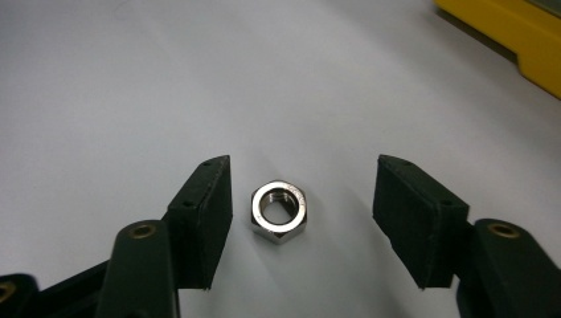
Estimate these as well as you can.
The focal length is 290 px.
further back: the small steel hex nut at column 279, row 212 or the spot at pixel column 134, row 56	The spot at pixel column 134, row 56.
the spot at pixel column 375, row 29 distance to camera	0.179 m.
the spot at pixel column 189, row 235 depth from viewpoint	0.065 m.
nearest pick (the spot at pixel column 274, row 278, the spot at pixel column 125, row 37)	The spot at pixel column 274, row 278.
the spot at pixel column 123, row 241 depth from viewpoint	0.059 m.
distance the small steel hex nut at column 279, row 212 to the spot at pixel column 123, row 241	0.067 m.
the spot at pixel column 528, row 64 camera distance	0.152 m.
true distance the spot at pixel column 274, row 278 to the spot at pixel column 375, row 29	0.158 m.
